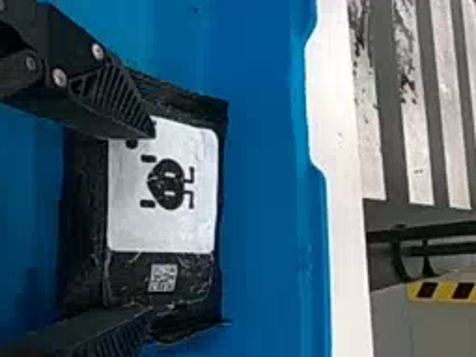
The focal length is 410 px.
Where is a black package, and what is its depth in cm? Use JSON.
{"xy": [142, 184], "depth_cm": 18.0}
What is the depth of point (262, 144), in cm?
22.5
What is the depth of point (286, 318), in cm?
20.9
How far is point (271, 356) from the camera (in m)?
0.209
